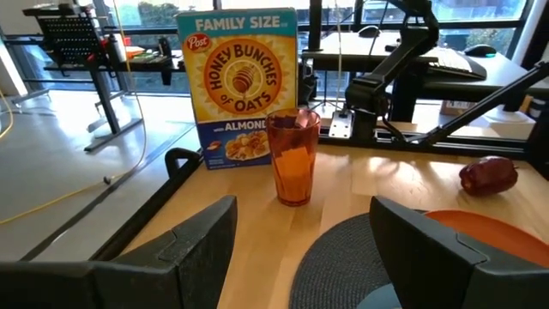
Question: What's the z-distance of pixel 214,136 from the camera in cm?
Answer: Approximately 56 cm

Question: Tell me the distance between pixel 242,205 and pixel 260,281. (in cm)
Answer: Approximately 16 cm

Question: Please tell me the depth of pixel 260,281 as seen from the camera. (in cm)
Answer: Approximately 37 cm

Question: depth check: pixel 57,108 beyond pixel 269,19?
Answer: Yes

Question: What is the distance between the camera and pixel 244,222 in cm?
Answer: Approximately 46 cm

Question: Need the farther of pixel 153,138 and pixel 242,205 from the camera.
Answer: Pixel 153,138

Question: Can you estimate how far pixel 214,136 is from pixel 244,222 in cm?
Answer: Approximately 19 cm

